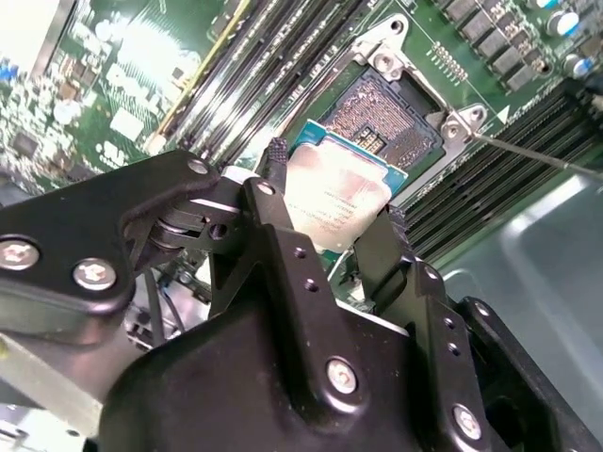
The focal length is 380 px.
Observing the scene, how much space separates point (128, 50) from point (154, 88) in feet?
0.061

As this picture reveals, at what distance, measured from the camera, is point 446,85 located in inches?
6.58

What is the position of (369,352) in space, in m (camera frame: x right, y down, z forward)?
(0.015, 0.027, 0.079)

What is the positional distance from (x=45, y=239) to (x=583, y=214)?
21.4 cm

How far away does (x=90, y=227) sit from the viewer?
6.8 cm

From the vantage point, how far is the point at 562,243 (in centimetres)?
17.8

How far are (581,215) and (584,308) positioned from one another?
51 millimetres

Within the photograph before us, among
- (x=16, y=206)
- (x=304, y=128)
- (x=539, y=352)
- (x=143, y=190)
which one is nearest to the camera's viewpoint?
(x=16, y=206)

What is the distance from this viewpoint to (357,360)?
6.6cm

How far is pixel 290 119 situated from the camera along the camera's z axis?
0.177 m

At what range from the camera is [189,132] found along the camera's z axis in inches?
7.03

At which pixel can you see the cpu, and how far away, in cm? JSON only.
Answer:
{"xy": [344, 193], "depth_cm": 14.5}

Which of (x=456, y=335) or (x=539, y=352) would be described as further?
(x=539, y=352)

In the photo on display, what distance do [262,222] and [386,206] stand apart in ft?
0.239

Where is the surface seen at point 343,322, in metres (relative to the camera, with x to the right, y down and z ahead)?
(0.008, 0.019, 0.073)

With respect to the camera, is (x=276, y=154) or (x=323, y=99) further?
(x=323, y=99)

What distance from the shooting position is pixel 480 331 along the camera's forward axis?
0.105 metres

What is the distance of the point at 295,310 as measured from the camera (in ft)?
0.228
